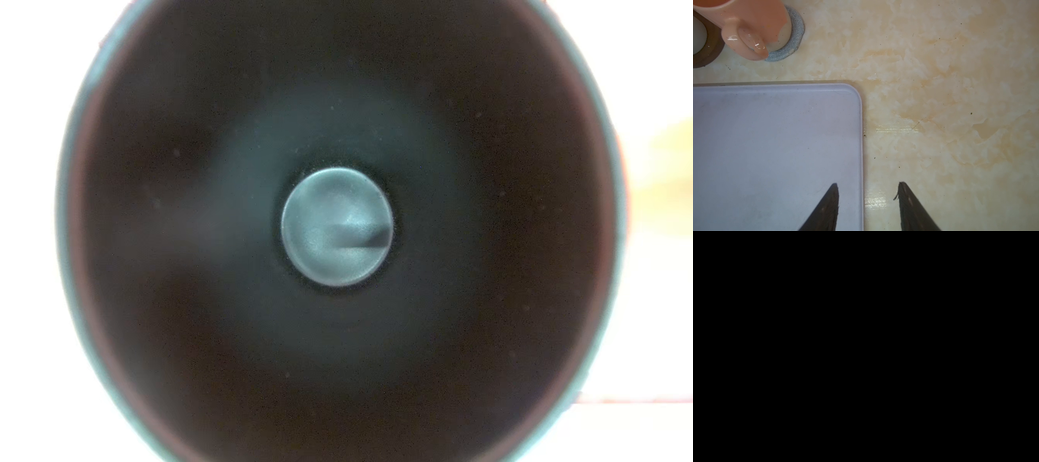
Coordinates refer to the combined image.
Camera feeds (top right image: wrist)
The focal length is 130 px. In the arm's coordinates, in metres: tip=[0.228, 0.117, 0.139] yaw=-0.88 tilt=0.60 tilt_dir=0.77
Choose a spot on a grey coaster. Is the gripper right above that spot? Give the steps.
Grey coaster: at (795, 37)
Where the gripper would land: (870, 157)
Offset right in the image ≈ -0.134 m
Offset up in the image ≈ 0.198 m
Image right, in the arm's axes = (cos(yaw), sin(yaw)) = (cos(-0.88), sin(-0.88)) = (0.637, -0.771)
Image up, in the arm's axes = (-sin(yaw), cos(yaw)) = (0.771, 0.637)
Move = offset right × image right + offset up × image up = -0.134 × (0.637, -0.771) + 0.198 × (0.771, 0.637) = (0.067, 0.229) m
New position = tip + move = (0.228, 0.117) + (0.067, 0.229) = (0.295, 0.346) m
Distance to move = √(0.067² + 0.229²) = 0.239 m
Lined up (within 0.02 m)? 0.239 ≥ 0.02, so no
